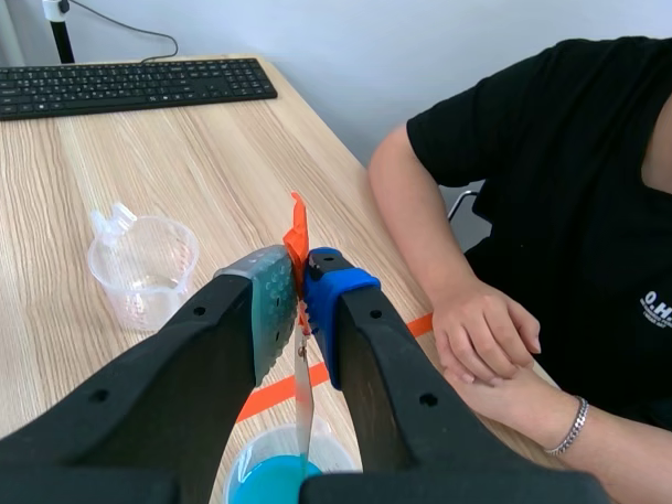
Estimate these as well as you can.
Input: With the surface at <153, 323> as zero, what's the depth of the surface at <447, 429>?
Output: -14.3in
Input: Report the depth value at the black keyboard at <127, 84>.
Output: 27.0in
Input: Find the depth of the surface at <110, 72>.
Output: 27.3in
